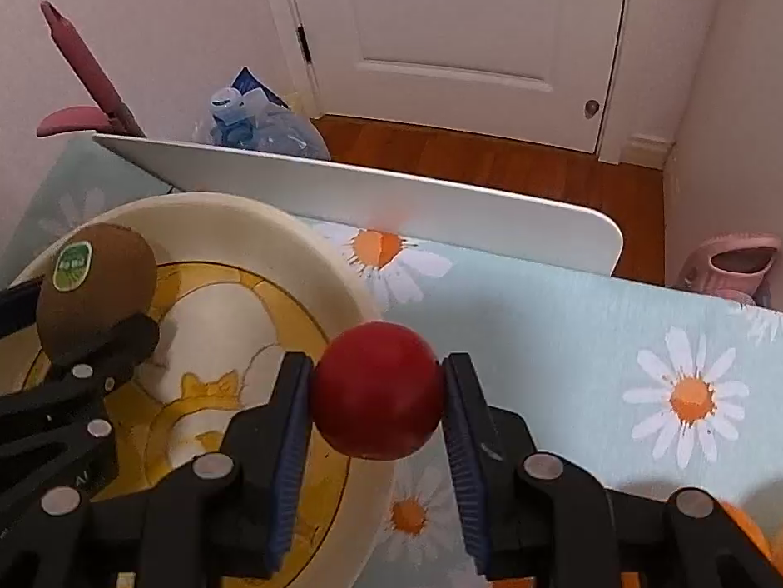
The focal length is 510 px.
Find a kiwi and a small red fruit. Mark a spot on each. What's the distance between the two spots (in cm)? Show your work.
Kiwi: at (101, 279), depth ≈ 16.8 cm
Small red fruit: at (378, 385), depth ≈ 10.3 cm
Offset in the image plane ≈ 10.2 cm
Depth offset = 16.8 − 10.3 = 6.5 cm
Distance = √(offset in the image plane² + depth offset²) = √(10.2² + 6.5²) = 12.1 cm
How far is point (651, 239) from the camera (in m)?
1.054
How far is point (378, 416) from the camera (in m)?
0.102
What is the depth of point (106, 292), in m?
0.168
